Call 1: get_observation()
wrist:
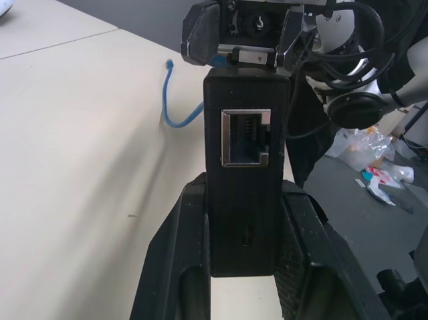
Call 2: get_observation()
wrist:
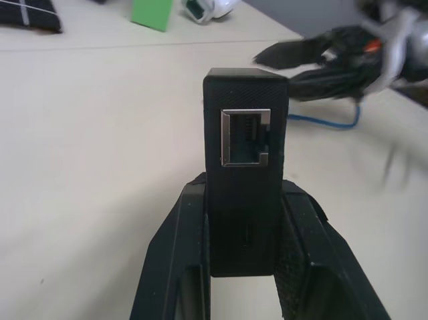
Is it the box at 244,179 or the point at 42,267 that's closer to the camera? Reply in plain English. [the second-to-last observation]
The box at 244,179, by the look of it.

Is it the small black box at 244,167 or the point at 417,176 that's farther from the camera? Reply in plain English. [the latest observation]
The point at 417,176 is deeper.

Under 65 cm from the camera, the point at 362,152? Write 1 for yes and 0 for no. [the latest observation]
1

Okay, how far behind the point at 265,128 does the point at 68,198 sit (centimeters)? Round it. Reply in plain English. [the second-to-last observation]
By about 12 cm.

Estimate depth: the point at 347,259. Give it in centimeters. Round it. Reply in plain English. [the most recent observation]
Somewhere near 6 cm.

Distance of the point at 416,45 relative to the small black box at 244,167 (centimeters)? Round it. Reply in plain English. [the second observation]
Best guess: 24 cm.

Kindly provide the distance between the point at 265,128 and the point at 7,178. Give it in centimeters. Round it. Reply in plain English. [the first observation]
Close to 20 cm.

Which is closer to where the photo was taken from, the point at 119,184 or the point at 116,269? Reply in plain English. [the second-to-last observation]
The point at 116,269.

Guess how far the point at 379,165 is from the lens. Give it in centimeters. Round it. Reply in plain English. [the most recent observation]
I'd say 30 cm.

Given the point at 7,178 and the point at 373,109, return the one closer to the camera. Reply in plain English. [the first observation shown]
The point at 7,178 is in front.

